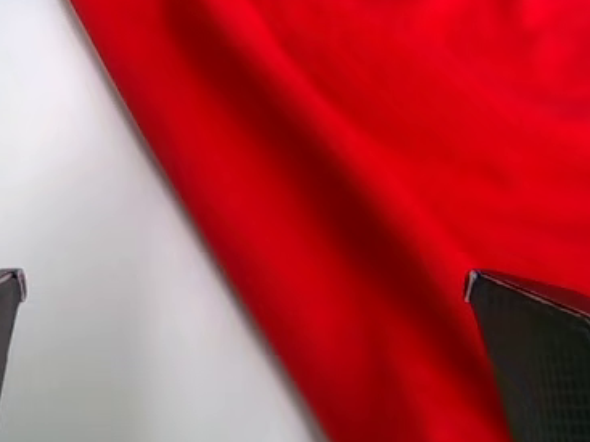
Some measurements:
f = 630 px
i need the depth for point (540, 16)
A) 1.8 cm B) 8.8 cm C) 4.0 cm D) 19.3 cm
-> D) 19.3 cm
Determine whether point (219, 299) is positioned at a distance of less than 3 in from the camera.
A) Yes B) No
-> B) No
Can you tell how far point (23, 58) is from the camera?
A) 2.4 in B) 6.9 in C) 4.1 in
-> B) 6.9 in
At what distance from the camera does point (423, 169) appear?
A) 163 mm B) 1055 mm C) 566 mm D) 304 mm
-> A) 163 mm
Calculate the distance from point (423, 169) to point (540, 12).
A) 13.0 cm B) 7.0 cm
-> B) 7.0 cm
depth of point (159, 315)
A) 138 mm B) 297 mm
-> A) 138 mm
